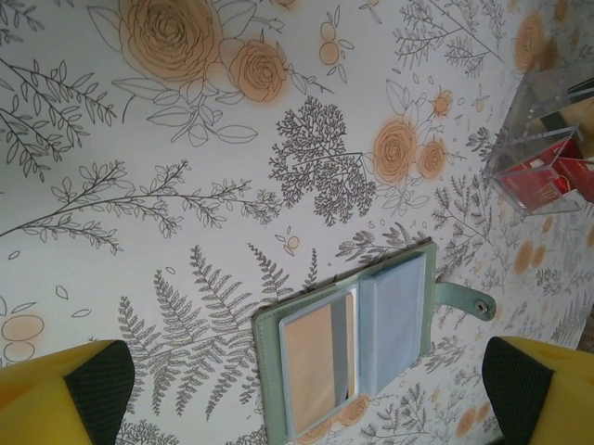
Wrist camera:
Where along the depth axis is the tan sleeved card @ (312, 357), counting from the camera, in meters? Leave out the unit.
0.225
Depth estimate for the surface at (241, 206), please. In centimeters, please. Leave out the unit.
18.0
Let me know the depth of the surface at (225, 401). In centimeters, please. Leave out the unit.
20.4
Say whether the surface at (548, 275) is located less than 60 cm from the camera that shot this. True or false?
true
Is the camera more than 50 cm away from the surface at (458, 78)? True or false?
false
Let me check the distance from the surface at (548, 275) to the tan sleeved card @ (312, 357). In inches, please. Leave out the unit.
15.2
